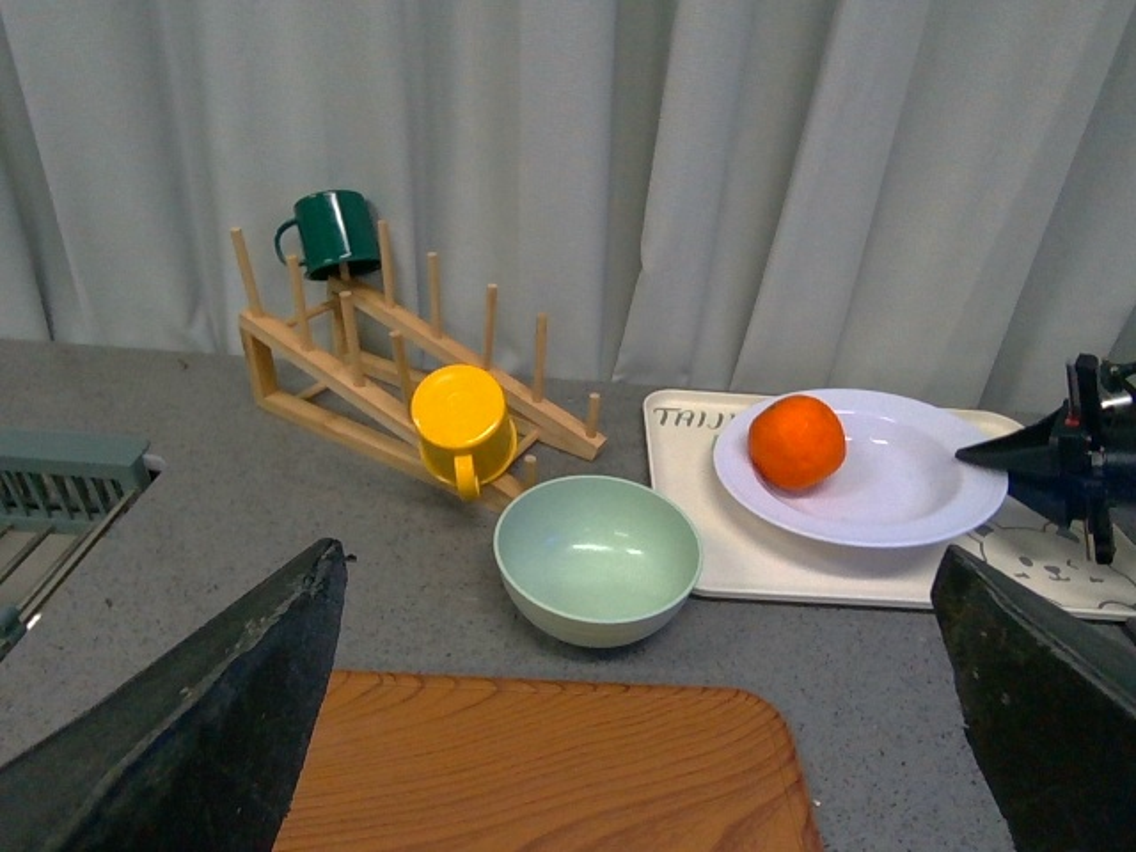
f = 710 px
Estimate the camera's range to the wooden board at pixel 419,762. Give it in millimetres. 374 millimetres
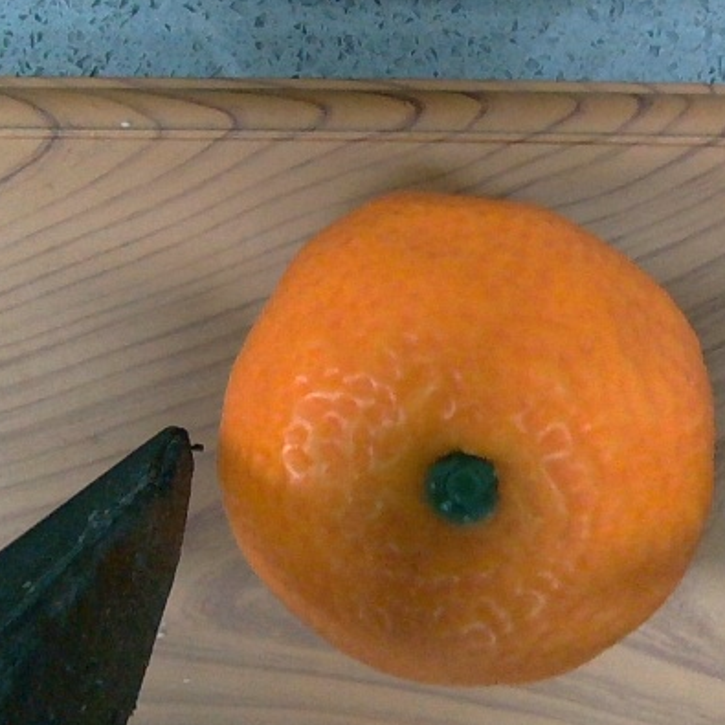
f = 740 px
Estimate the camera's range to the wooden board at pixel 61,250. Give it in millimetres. 152 millimetres
